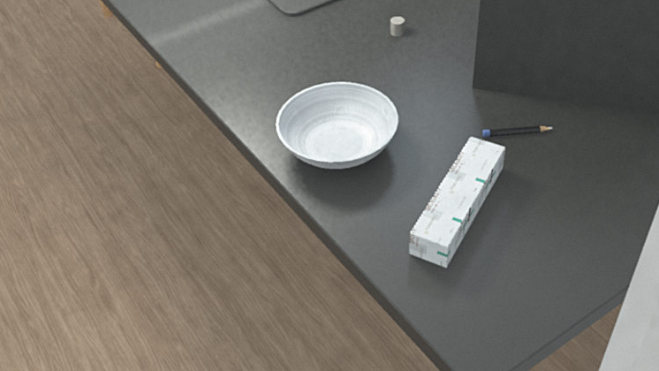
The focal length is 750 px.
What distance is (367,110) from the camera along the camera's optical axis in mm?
1046

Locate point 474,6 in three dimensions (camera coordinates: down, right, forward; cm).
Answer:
(-29.7, 24.2, 124.9)

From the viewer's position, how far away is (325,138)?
103.6cm

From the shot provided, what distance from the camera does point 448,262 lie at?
87.2 centimetres

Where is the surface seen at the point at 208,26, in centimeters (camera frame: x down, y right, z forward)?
(-26.6, -20.4, 125.6)

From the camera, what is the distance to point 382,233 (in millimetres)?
914

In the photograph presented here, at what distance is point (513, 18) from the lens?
998mm

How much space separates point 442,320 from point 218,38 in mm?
640

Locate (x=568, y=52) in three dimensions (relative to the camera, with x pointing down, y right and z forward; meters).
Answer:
(-0.178, 0.320, 1.009)

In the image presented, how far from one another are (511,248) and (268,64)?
19.48 inches

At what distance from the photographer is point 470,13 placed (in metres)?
1.24

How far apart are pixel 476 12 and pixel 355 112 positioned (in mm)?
329

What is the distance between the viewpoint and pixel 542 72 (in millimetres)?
1043

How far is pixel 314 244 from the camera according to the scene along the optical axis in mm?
1778

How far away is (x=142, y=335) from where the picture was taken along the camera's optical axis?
1.63 metres

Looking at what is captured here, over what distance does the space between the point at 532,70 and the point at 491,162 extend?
18.9cm
